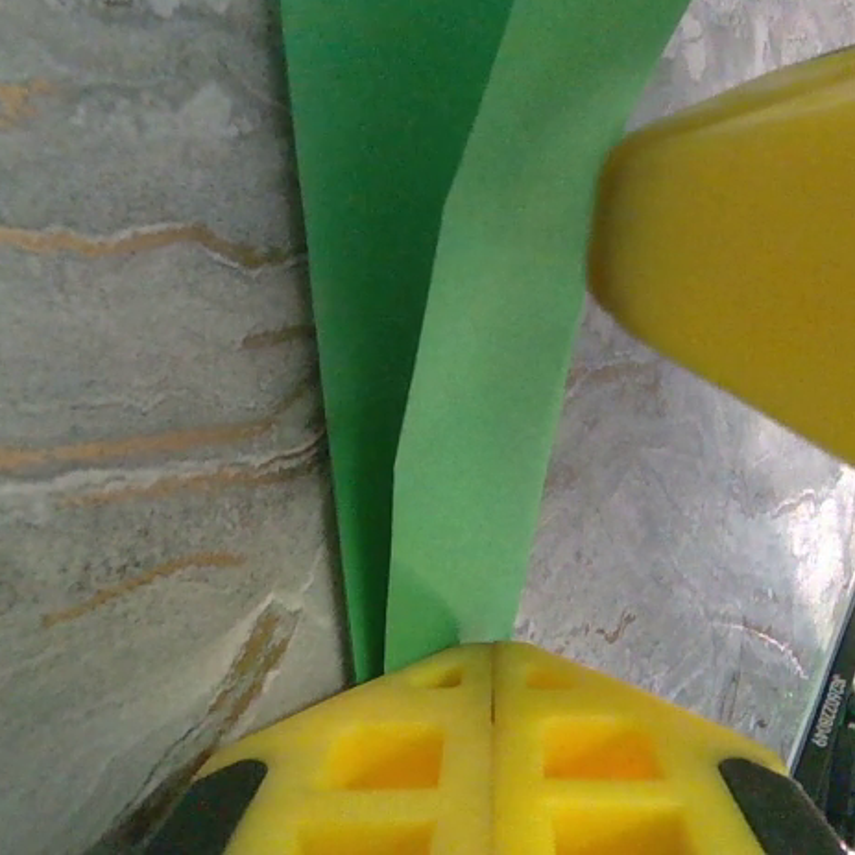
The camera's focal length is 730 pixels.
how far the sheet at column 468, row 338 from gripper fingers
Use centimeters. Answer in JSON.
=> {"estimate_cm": 4.4}
